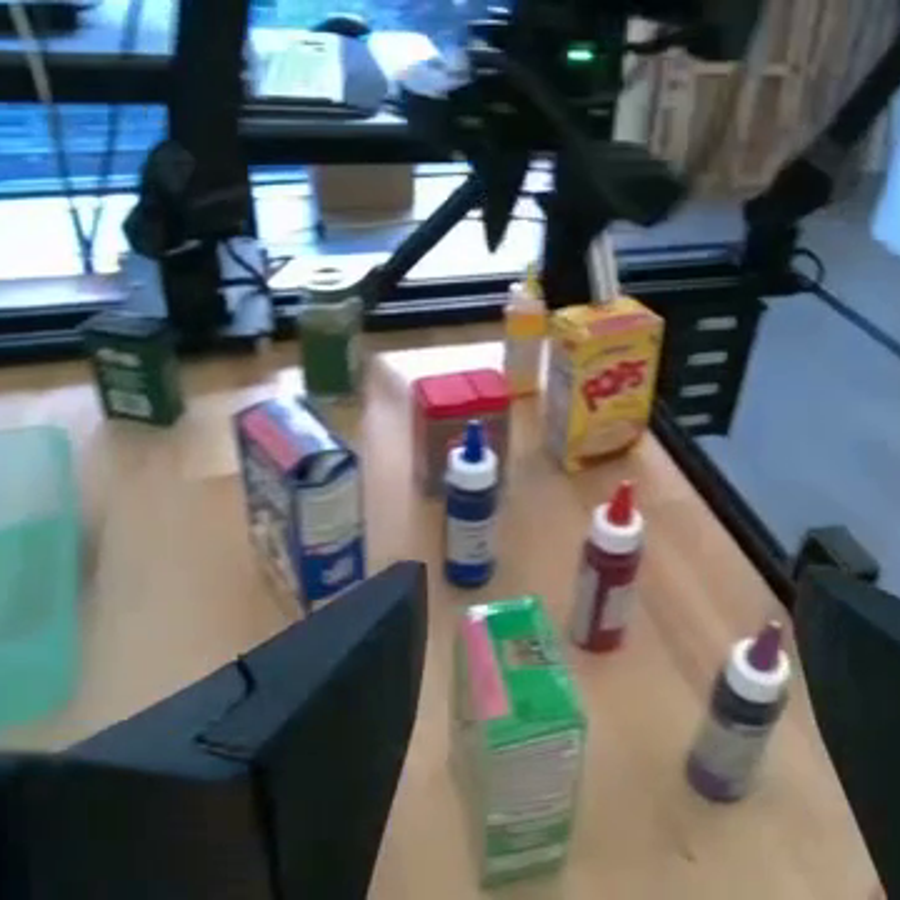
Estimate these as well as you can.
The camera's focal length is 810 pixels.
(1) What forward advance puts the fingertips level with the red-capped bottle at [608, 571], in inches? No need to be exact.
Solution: ~12 inches.
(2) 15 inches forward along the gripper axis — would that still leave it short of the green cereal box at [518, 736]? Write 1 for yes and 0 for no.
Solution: 0
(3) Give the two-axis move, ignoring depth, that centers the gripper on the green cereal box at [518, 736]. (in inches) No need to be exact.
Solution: 1 inch to the left, then 6 inches down.
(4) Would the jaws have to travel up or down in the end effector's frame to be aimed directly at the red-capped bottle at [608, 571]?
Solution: It's down.
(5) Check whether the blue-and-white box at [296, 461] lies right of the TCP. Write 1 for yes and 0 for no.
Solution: 0
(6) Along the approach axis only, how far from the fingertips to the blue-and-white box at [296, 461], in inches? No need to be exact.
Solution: ~12 inches.
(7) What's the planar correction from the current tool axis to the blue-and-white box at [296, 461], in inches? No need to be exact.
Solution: Go 5 inches left and 4 inches down.
